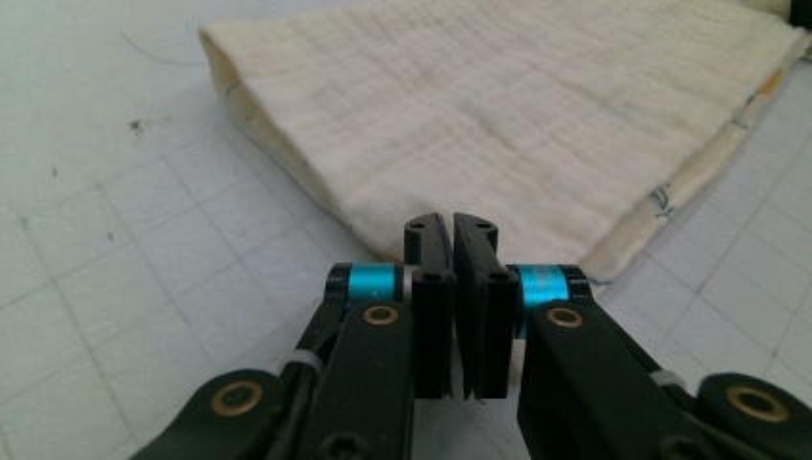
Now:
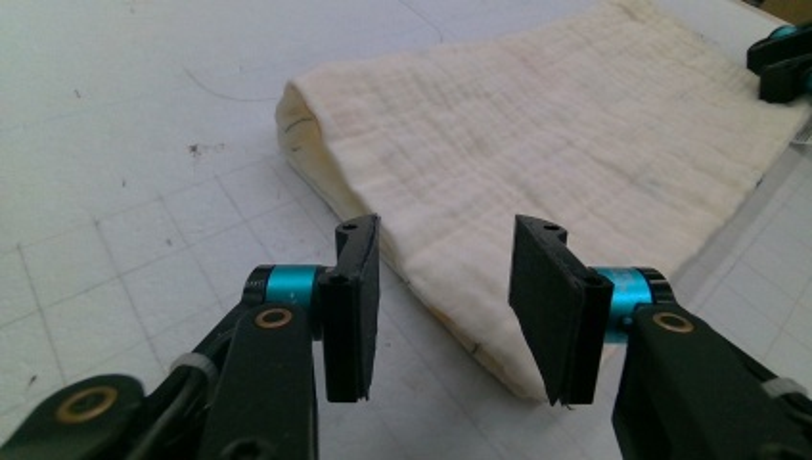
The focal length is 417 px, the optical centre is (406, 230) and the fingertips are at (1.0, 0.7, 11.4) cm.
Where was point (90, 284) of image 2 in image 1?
[20, 293]
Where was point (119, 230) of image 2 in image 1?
[51, 227]
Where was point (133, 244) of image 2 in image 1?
[68, 242]
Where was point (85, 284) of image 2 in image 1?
[13, 294]
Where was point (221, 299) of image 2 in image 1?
[173, 298]
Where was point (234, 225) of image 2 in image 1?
[185, 210]
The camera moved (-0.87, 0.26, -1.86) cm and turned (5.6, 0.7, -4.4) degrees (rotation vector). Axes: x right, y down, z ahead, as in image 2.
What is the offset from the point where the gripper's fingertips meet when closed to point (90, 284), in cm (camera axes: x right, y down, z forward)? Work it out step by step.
Same point in image 1: (20, 293)
Lens distortion: small
Corrected for the turn = (20, 293) rotated by (-5.6, -0.7, 4.4) degrees = (-1, 305)
Shift in x = -1 - 90 = -91 px
Pixels from centre = -1 - 406 = -407 px
Depth = (focal length * move right - pixels from centre * move ahead) / shift = (417 * (-0.87) - (-407) * (-1.86)) / (-91) = (-362.79 - 757.02) / (-91) = -1119.81 / (-91) = 12.3 cm
Right of the camera = (x - centre x) * depth / focal length = (90 - 406) * 12.3 / 417 = -9.3 cm
Down from the camera = (y - centre y) * depth / focal length = (284 - 230) * 12.3 / 417 = 1.6 cm
From the fingertips = (right, down, depth) - fingertips = (-9.3, 1.6, 12.3) - (1.0, 0.7, 11.4) = (-10.3, 0.9, 0.9) cm
Is that point where the fingertips would close? no
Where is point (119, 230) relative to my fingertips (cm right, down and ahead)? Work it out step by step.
Same point in image 1: (51, 227)
Lens distortion: small
Corrected for the turn = (51, 227) rotated by (-5.6, -0.7, 4.4) degrees = (42, 240)
Shift in x = 42 - 119 = -77 px
Pixels from centre = 42 - 406 = -364 px
Depth = (focal length * move right - pixels from centre * move ahead) / shift = (417 * (-0.87) - (-364) * (-1.86)) / (-77) = (-362.79 - 677.04) / (-77) = -1039.83 / (-77) = 13.5 cm
Right of the camera = (x - centre x) * depth / focal length = (119 - 406) * 13.5 / 417 = -9.3 cm
Down from the camera = (y - centre y) * depth / focal length = (230 - 230) * 13.5 / 417 = 0.0 cm
From the fingertips = (right, down, depth) - fingertips = (-9.3, 0.0, 13.5) - (1.0, 0.7, 11.4) = (-10.3, -0.7, 2.1) cm
Is that point where the fingertips would close? no
